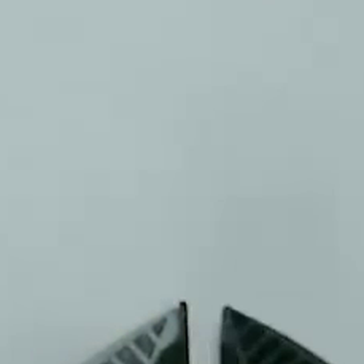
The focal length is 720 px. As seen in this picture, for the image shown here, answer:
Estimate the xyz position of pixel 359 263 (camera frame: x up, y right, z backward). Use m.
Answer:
(-0.068, 0.149, -0.594)

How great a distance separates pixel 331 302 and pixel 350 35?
9.03 inches

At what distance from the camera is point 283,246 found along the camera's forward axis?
57.0cm

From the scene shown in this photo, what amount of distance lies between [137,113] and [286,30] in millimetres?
114

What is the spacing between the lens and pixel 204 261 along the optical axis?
1.828 feet

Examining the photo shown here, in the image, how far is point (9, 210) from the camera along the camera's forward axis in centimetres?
49.2

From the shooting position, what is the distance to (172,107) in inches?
19.28

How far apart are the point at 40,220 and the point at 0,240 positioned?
0.029m

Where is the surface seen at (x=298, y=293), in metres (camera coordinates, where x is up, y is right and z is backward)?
(-0.092, 0.095, -0.587)

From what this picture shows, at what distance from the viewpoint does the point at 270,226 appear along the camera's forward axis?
560 millimetres

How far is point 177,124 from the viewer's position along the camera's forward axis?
19.64 inches

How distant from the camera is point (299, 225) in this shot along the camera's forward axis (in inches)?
22.17

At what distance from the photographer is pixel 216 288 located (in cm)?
56.9

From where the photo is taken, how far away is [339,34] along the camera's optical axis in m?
0.491

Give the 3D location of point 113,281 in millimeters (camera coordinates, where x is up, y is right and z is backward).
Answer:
(-74, -50, -541)

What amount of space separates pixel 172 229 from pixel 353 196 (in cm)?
14.7

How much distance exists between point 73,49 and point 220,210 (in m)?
0.168

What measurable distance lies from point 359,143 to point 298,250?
0.326ft
